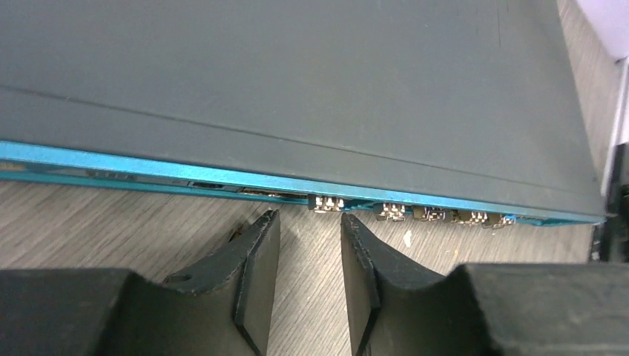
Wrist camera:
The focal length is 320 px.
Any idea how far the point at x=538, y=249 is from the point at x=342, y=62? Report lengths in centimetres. ~24.8 centimetres
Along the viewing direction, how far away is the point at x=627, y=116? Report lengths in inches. ~18.0 inches
